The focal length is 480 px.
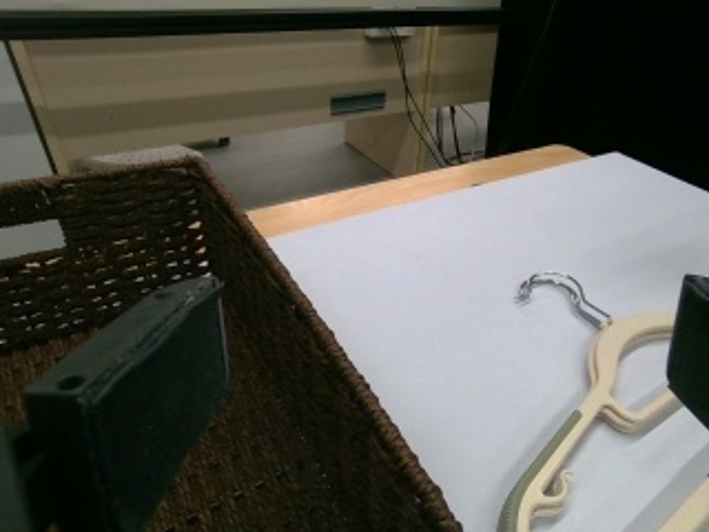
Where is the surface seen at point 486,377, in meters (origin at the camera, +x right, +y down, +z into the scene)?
(0.095, 0.081, 0.339)

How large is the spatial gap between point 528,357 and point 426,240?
0.576 feet

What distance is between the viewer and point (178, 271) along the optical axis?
38.8 cm

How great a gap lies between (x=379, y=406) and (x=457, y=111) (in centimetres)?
201.8

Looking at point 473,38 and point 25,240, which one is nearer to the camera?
point 25,240

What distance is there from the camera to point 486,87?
1.82m

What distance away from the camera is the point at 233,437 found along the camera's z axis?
0.29 meters

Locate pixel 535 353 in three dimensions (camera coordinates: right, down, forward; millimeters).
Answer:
(139, 68, 359)

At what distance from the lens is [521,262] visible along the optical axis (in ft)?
1.51

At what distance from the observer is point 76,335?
0.36 meters

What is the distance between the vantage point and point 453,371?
34.4cm

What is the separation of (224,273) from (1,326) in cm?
14.9

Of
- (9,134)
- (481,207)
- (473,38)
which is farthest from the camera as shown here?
(473,38)

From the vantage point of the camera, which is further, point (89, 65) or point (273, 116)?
point (273, 116)

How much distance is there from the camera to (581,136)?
1.29 m

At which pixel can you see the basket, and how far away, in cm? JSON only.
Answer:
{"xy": [293, 300], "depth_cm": 21.7}

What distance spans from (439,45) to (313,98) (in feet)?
1.59

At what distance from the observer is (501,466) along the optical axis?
28.1cm
